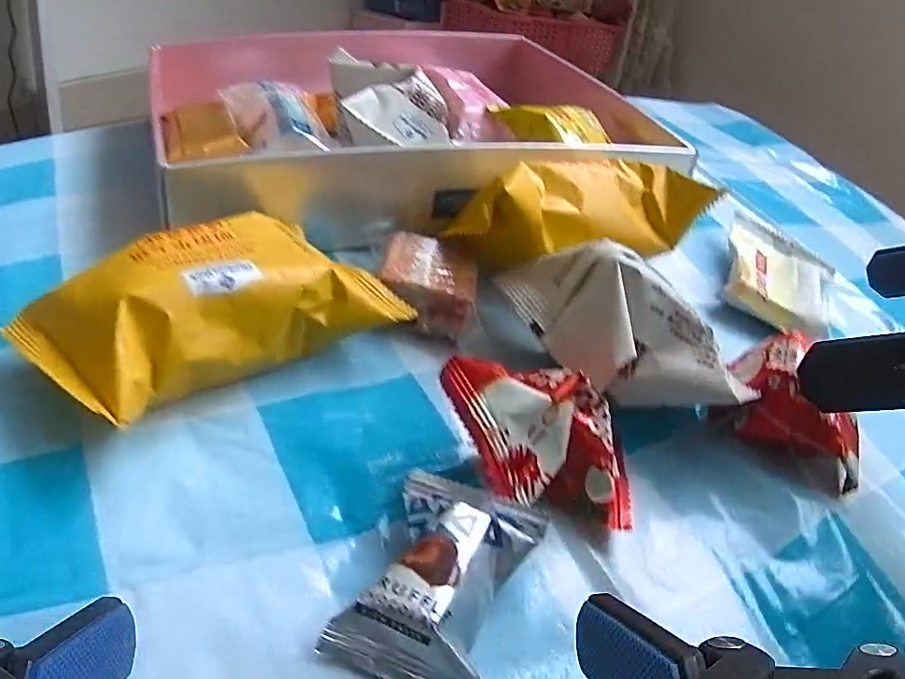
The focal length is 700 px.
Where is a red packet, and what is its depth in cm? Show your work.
Location: (541, 431)
Opposite edges: (529, 504), (544, 369)
Size in pixels = sqrt((544 - 529)**2 + (504 - 369)**2) = 136 px
Real size ~ 3.8 cm
Distance = focal length * real size / size in pixels = 700 * 3.8 / 136 = 19.6 cm
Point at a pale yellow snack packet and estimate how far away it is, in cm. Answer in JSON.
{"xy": [208, 304], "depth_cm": 19.8}
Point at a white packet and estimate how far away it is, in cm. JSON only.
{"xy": [598, 304], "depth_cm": 20.1}
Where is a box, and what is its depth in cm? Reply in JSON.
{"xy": [344, 191], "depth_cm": 26.5}
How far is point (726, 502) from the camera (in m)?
0.203
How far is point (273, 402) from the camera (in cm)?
22.0
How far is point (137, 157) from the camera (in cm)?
34.0
